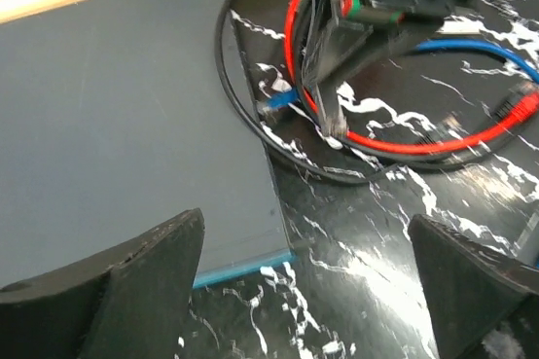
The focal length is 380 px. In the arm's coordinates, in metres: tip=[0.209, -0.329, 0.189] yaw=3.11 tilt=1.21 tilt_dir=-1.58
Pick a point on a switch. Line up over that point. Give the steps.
Switch: at (118, 132)
Where the gripper would land: (323, 269)
Gap right in the picture: about -0.171 m
Gap up in the picture: about 0.107 m
Picture right, in the arm's axes = (cos(yaw), sin(yaw)) = (cos(3.11), sin(3.11)) = (-1.000, 0.032)
Picture up, in the arm's axes = (-sin(yaw), cos(yaw)) = (-0.032, -1.000)
Move = gap right * picture right + gap up * picture up = -0.171 * (-1.000, 0.032) + 0.107 * (-0.032, -1.000) = (0.168, -0.112) m
Goal = tip + move = (0.209, -0.329) + (0.168, -0.112) = (0.377, -0.441) m
Length of the move = sqrt(0.168^2 + (-0.112)^2) = 0.202 m
Lined up already (within 0.02 m)? 0.202 >= 0.02, so no
